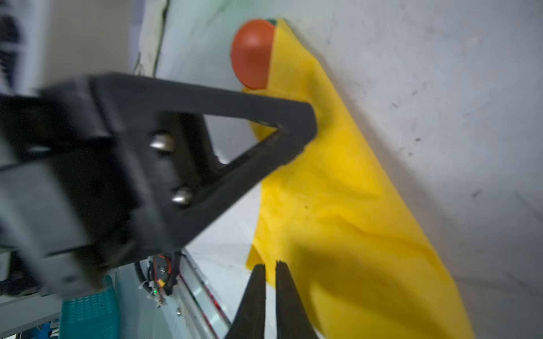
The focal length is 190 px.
For this image, determine the depth of the orange spoon at (250, 52). No need to be exact.
13 centimeters
From the orange spoon at (250, 52), how far is the point at (297, 300)? No need to be exact.
13 centimeters
Which is farther from the spot the photo was taken from, the point at (245, 69) or the point at (160, 173)?
The point at (245, 69)
Give the depth of the point at (187, 105) relative to the camera. No need to be exact.
7 centimeters
